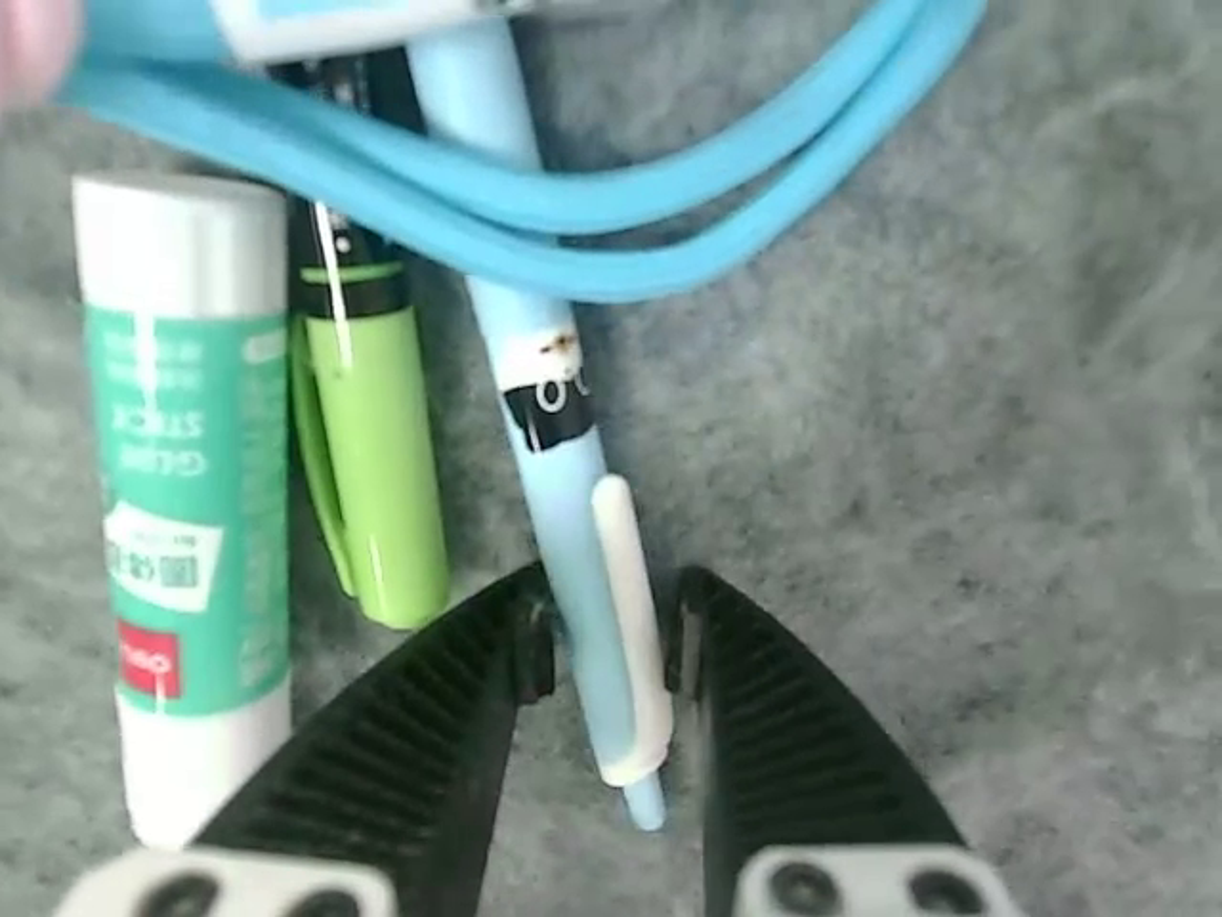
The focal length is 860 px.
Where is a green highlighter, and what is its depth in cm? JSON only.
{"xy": [358, 373], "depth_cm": 9.9}
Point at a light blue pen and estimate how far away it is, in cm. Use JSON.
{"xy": [464, 65], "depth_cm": 9.0}
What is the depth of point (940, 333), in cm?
11.2
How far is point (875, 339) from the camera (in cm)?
11.2
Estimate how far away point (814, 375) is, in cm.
11.3
